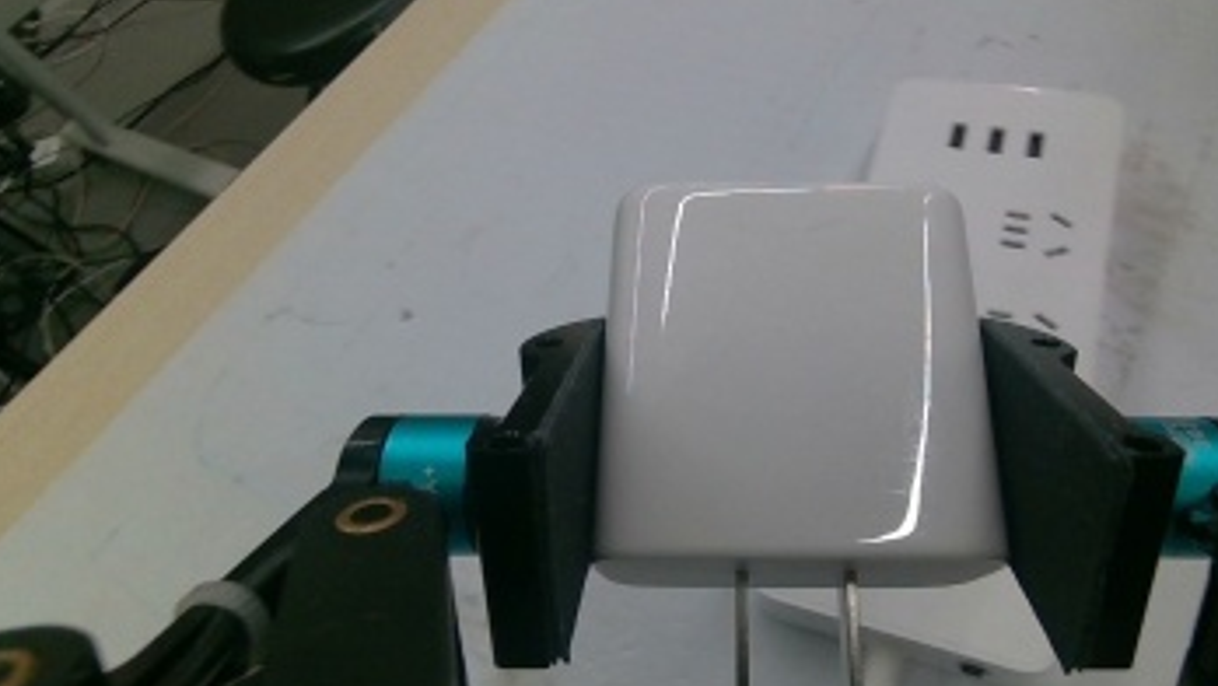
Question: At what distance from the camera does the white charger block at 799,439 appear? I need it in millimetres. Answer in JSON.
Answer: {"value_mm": 95}

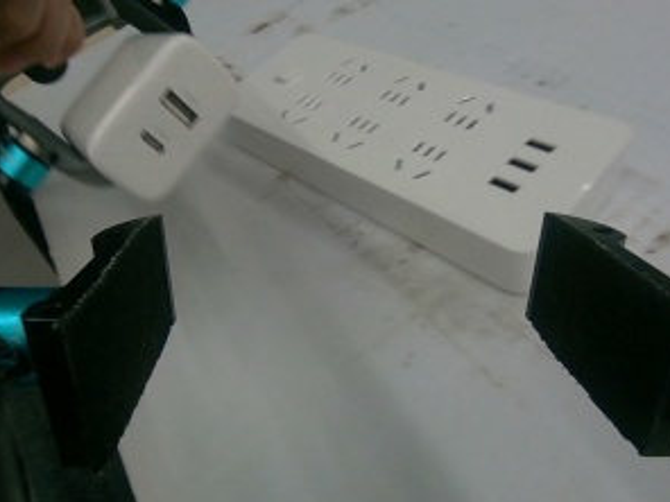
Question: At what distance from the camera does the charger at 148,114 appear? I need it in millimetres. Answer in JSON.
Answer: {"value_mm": 149}

